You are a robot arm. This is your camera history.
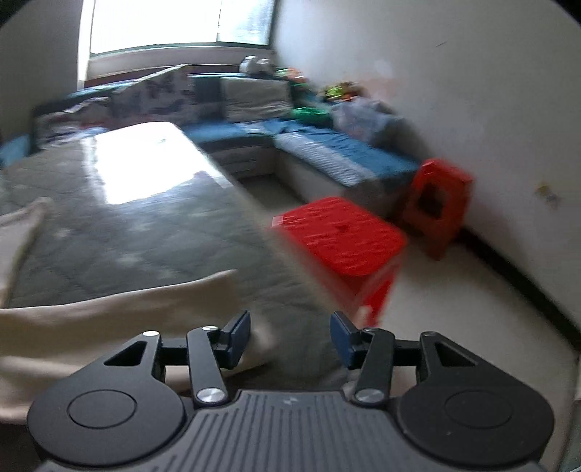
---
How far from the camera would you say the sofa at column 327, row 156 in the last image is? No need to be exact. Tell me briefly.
Roughly 1.4 m from the viewpoint.
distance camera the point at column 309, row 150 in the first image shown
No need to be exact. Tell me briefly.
1.5 m or so.
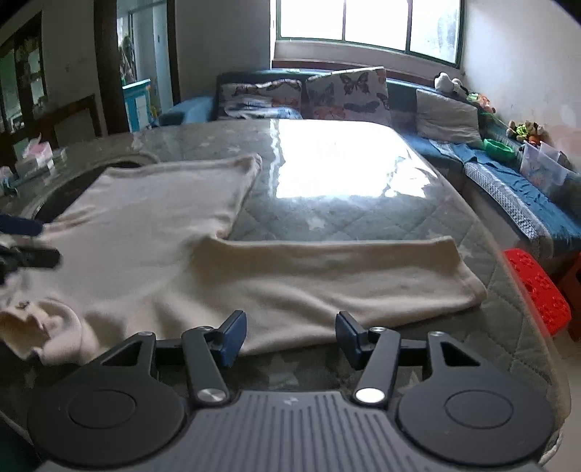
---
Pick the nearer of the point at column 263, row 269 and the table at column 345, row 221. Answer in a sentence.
The point at column 263, row 269 is nearer.
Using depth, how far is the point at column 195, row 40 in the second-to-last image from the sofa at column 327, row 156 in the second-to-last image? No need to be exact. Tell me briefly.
Looks like 2.2 m.
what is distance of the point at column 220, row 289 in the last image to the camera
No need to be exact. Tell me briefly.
0.2 m or so.
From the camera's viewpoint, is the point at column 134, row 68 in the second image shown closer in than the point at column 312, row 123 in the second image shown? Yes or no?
No
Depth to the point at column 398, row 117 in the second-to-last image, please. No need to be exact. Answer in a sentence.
It's roughly 1.6 m from the lens.
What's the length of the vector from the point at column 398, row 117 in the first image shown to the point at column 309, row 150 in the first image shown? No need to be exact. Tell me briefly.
Close to 0.7 m.
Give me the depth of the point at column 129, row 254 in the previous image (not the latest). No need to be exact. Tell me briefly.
Roughly 0.2 m.
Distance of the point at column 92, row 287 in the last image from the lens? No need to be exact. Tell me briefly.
0.2 m from the camera.
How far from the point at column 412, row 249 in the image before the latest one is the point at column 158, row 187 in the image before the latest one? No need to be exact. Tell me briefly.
~1.5 m
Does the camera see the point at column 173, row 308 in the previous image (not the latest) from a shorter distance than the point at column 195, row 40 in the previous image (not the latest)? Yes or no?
Yes
